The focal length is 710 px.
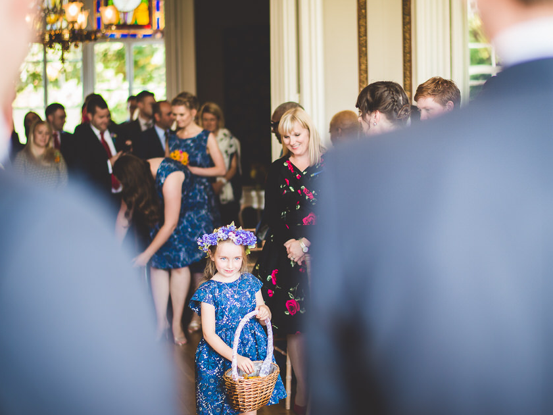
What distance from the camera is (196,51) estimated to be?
14681mm

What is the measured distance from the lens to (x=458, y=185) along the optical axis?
0.76m

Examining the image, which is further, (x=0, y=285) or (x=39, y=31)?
(x=39, y=31)

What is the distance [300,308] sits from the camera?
3.92 meters

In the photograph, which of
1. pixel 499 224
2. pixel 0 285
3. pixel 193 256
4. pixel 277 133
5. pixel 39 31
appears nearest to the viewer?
pixel 0 285

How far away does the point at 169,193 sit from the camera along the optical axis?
5466 mm

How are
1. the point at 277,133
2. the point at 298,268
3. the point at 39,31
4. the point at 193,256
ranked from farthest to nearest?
1. the point at 39,31
2. the point at 193,256
3. the point at 277,133
4. the point at 298,268

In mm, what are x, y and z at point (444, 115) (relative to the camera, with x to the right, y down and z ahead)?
(189, -103, 784)

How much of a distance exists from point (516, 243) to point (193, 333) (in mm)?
5664

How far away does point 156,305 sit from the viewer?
580 centimetres

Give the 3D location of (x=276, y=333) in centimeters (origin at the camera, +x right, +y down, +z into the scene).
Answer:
(0, 73, 407)

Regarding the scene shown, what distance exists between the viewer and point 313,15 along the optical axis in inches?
254

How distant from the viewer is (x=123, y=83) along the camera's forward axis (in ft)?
50.5

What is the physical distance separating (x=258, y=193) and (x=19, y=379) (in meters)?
12.2

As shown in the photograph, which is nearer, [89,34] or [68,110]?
[89,34]

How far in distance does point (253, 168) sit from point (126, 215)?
8.02m

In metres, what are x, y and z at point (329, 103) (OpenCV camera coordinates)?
(0.49, -0.97, 6.55)

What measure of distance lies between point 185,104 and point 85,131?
159 cm

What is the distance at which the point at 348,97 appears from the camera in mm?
6566

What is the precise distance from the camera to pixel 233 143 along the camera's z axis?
7.71 meters

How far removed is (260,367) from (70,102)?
44.0 ft

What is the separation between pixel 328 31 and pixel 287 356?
338 centimetres

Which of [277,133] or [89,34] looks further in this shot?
[89,34]
